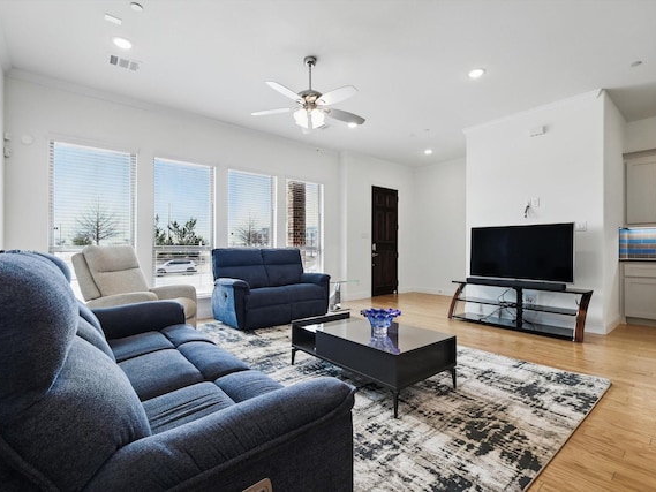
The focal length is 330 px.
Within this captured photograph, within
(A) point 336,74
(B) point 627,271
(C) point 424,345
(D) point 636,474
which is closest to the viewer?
(D) point 636,474

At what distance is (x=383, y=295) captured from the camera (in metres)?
7.20

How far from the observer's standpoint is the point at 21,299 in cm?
67

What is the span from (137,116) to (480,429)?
5013 mm

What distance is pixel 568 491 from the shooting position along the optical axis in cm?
148

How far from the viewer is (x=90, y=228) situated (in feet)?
13.5

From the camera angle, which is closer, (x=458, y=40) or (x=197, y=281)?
(x=458, y=40)

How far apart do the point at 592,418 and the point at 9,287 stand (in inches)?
114

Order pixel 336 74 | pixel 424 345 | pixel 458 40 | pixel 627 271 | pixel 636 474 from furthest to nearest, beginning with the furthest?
pixel 627 271, pixel 336 74, pixel 458 40, pixel 424 345, pixel 636 474

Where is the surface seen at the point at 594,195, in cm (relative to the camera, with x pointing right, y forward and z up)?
(324, 398, 62)

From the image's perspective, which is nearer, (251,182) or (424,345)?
(424,345)

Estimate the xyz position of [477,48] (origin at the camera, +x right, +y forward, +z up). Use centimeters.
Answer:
(142, 311, 186)

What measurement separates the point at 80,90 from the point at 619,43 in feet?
18.6

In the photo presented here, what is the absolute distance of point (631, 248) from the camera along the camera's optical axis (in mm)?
4696

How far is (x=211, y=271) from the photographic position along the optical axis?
504cm

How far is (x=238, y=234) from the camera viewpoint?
210 inches

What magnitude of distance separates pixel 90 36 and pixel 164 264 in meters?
2.68

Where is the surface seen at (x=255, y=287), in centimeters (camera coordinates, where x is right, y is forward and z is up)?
(-102, 469, -58)

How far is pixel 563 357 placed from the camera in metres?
3.20

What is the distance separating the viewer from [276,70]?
3563 millimetres

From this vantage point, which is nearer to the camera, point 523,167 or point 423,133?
point 523,167

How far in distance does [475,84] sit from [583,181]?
72.1 inches

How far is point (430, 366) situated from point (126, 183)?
4.24m
